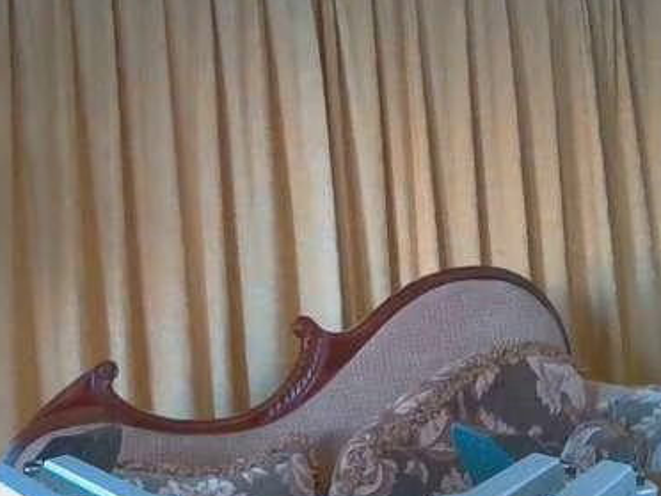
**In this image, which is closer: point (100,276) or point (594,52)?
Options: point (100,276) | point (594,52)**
point (100,276)

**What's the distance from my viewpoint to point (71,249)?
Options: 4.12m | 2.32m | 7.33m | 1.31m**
2.32m

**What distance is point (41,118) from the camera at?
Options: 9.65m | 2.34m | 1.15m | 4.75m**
2.34m

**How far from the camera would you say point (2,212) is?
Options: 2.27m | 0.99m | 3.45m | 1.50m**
2.27m

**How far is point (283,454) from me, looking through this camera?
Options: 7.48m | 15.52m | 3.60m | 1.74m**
1.74m

